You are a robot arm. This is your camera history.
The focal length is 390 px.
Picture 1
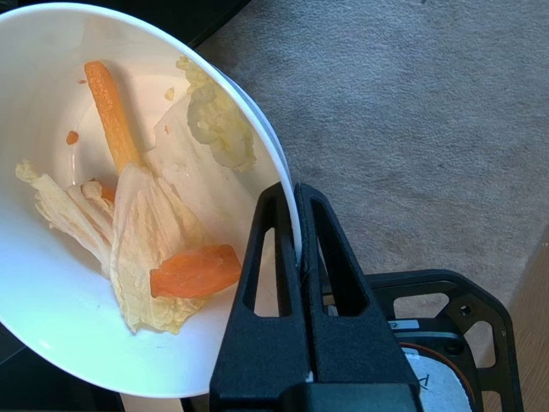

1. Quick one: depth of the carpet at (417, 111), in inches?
27.8in
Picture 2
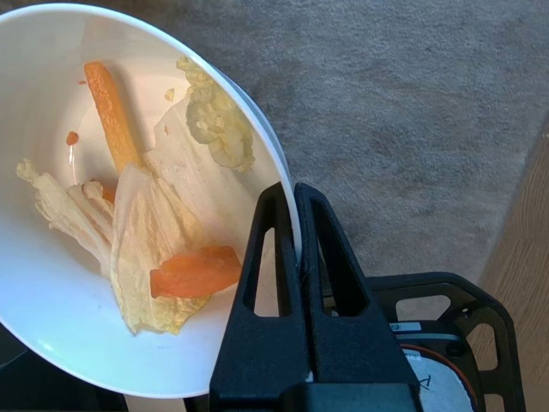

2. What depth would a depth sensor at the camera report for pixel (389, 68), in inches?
27.5in
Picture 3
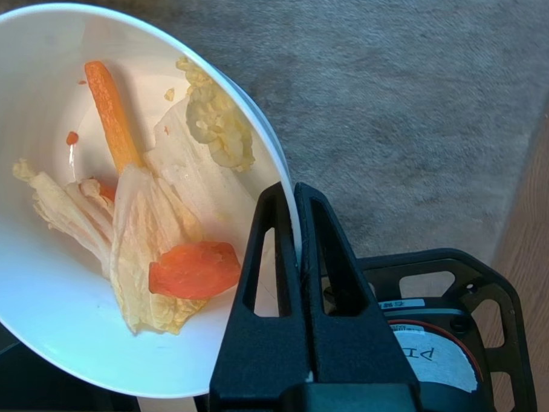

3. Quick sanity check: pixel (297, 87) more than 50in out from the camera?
no
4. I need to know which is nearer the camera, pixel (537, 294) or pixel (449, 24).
pixel (449, 24)
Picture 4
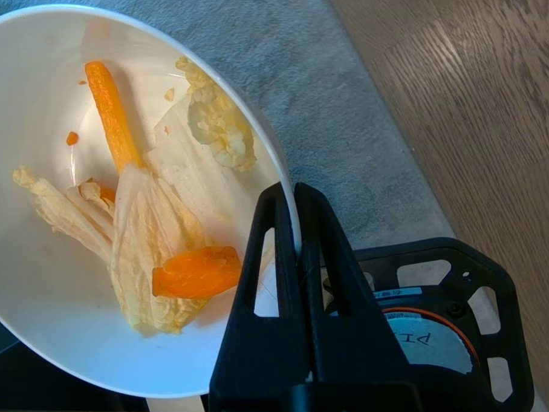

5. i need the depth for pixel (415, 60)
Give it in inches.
27.5in
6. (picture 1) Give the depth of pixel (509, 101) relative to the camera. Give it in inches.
26.7in
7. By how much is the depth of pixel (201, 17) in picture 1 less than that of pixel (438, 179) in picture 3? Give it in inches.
18.2in
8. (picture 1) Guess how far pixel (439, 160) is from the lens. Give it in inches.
28.7in
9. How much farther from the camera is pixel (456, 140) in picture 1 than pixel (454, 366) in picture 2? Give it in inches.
18.6in
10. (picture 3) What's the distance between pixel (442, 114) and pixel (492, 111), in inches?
3.2in
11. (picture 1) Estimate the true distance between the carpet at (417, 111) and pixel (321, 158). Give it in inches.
7.5in
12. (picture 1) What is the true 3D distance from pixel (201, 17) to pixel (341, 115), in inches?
18.7in
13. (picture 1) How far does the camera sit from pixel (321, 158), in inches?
29.9in
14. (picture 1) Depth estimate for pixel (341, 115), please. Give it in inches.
28.6in
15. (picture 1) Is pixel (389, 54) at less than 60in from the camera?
yes
